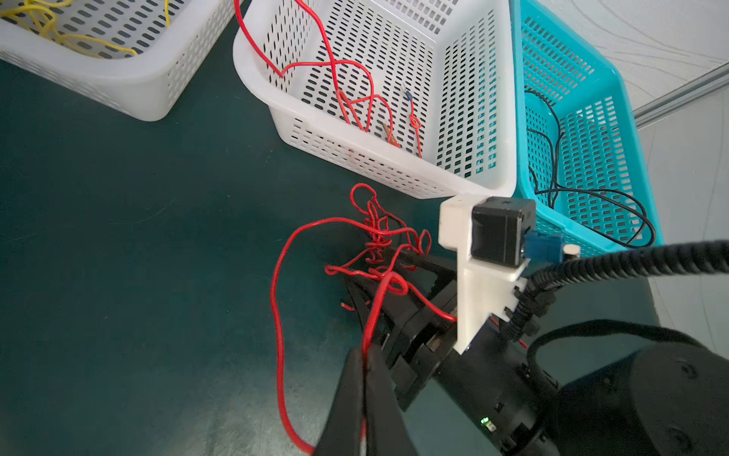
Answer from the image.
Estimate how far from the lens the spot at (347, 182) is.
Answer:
29.7cm
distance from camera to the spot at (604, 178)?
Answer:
40.5cm
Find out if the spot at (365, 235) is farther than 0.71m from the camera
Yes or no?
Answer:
No
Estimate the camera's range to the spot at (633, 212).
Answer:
35.8cm
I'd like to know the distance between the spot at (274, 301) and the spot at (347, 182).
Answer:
14.3cm
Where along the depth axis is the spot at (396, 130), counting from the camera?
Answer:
33.9cm
